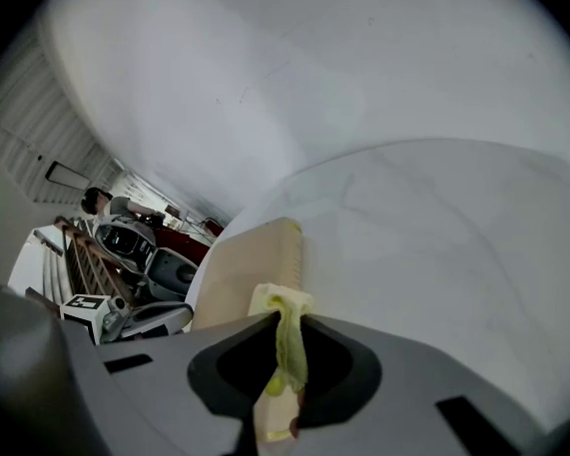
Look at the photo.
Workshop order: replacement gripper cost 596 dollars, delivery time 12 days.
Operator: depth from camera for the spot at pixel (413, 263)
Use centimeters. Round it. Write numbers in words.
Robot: eleven centimetres
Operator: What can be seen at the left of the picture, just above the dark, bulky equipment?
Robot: A person
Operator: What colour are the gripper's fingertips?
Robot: Black
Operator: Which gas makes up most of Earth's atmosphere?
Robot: Nitrogen
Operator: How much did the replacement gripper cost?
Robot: The replacement gripper cost 596 dollars.
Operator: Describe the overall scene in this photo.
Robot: A gripper with dark fingertips reaches towards a tan, block-like object on a pale surface with faint marbling, with something yellowish-green between its fingers. A plain pale wall rises behind it. On the left, the view opens onto a cluttered room with a person in the background.
